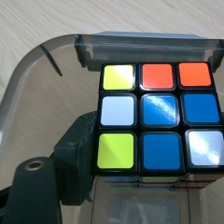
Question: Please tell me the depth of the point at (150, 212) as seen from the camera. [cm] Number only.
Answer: 20.0

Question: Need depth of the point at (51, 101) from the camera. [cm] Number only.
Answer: 15.8

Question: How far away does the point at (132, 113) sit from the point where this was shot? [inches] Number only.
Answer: 3.5

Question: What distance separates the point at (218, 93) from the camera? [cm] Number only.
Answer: 15.0

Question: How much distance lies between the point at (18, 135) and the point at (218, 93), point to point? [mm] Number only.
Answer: 142

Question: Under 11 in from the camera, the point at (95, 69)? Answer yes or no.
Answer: Yes

